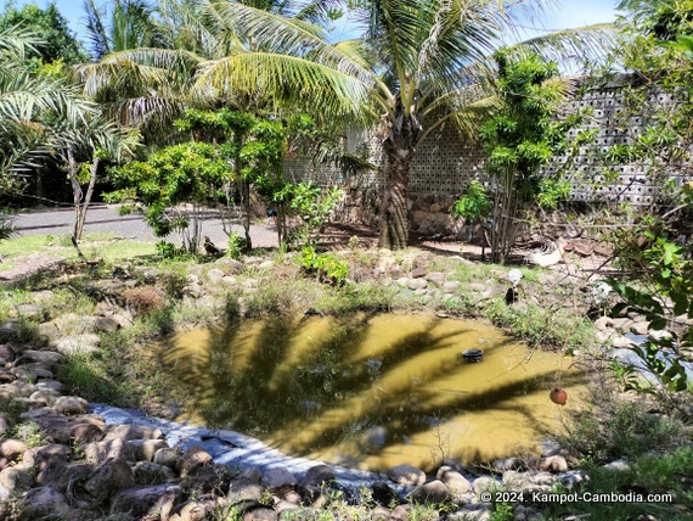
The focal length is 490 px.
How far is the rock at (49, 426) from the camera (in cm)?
302.5
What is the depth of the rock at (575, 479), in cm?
264.0
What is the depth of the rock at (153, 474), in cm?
265.2
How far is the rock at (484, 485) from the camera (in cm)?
285.7
